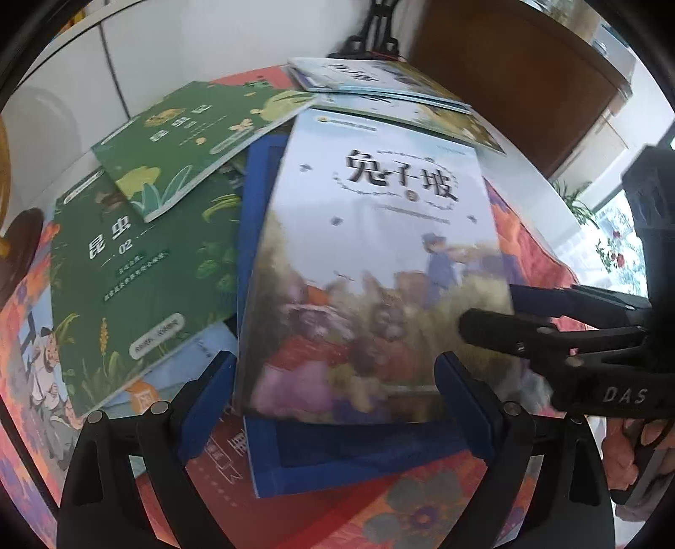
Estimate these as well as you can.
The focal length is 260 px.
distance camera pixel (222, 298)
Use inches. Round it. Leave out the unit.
5

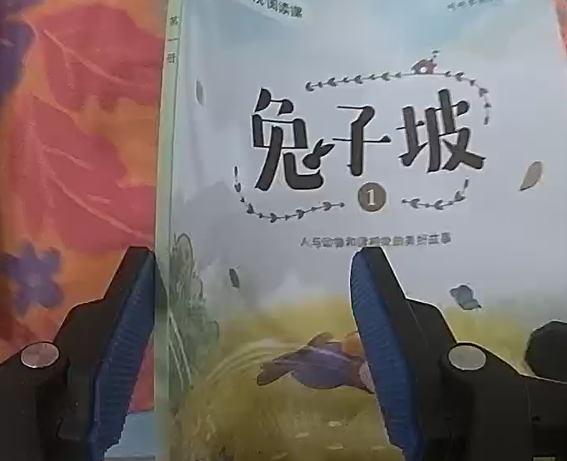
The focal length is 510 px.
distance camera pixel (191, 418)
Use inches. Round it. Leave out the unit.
5

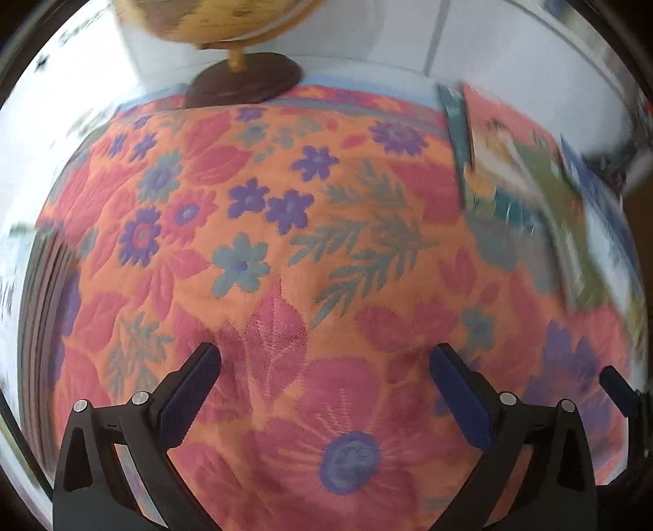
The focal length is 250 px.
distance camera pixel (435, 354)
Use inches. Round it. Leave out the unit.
4

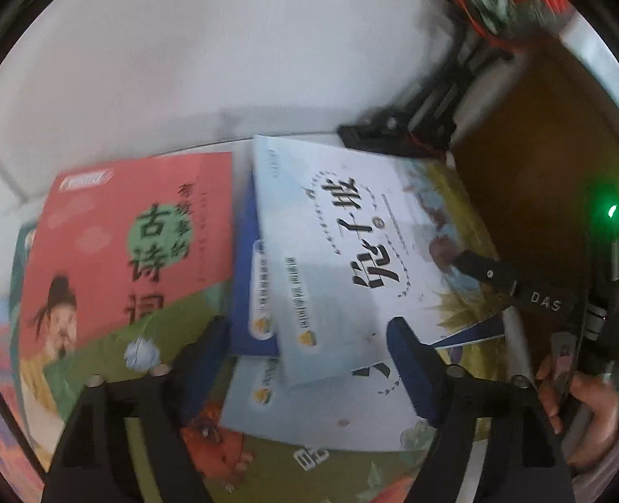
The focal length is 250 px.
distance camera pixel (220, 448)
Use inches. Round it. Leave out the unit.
4

